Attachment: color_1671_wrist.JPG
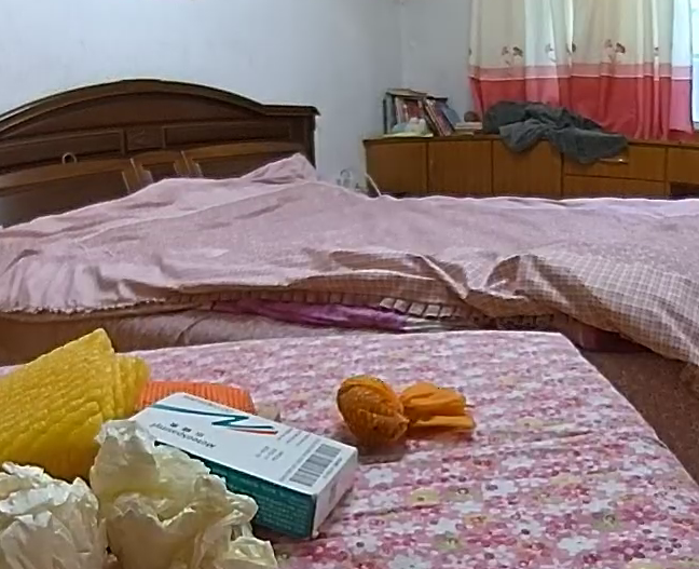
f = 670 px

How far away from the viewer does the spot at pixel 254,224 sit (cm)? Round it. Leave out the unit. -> 214
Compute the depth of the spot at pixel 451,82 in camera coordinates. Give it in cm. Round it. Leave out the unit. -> 384
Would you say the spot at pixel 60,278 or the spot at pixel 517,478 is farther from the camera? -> spot at pixel 60,278
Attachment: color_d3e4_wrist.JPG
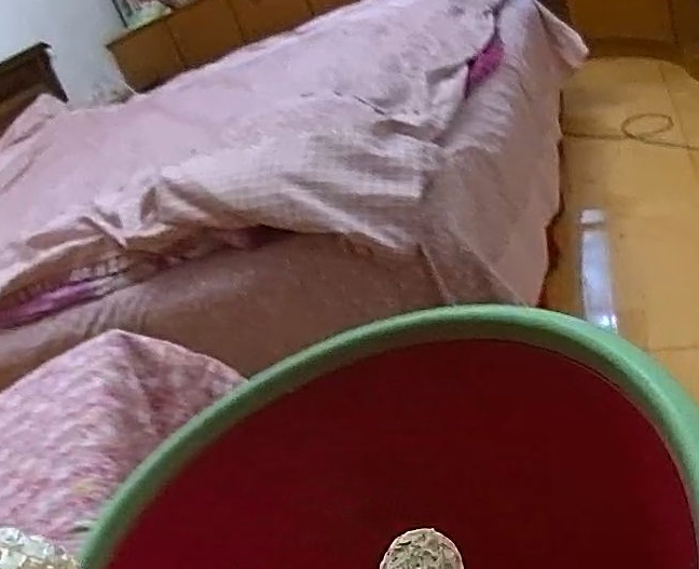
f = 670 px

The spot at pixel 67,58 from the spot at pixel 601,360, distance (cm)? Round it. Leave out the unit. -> 352
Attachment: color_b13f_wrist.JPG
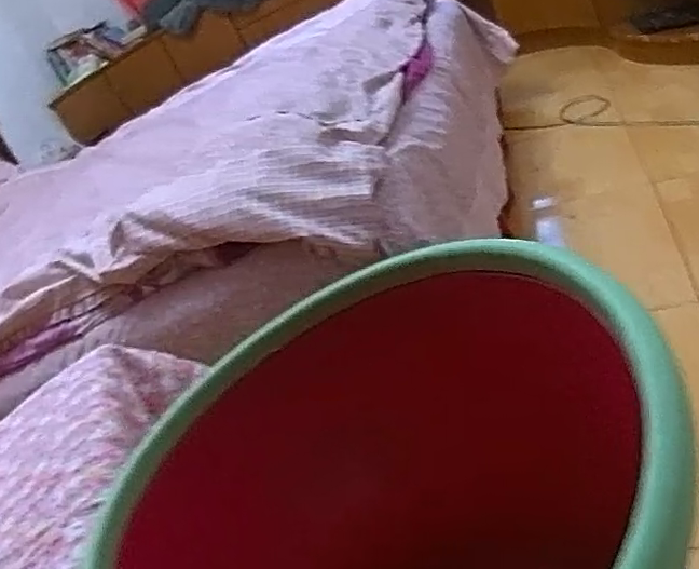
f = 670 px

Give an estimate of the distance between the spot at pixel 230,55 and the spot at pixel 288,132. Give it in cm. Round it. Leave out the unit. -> 251
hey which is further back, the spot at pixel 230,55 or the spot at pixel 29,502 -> spot at pixel 230,55
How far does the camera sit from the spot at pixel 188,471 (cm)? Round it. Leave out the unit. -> 31
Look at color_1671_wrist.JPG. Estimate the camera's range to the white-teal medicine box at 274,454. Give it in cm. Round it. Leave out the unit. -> 25
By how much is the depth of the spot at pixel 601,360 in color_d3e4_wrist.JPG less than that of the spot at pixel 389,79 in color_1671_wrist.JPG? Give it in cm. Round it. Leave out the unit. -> 375
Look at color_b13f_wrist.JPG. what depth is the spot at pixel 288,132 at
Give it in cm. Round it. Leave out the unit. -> 83
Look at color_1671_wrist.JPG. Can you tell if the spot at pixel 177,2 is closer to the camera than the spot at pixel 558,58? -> yep
